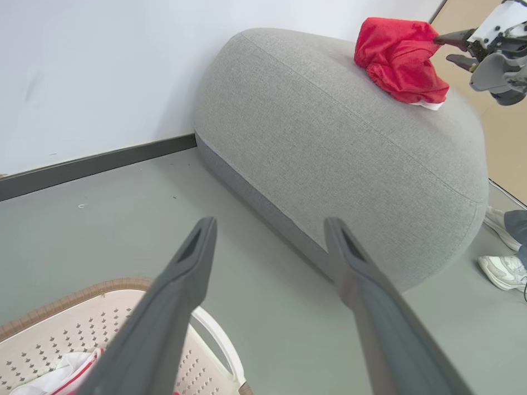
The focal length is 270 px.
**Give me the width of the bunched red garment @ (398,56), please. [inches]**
5.0 in

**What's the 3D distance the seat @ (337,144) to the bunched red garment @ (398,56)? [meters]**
0.173 m

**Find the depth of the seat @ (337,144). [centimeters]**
42.2 cm

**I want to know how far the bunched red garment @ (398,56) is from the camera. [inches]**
16.8 in

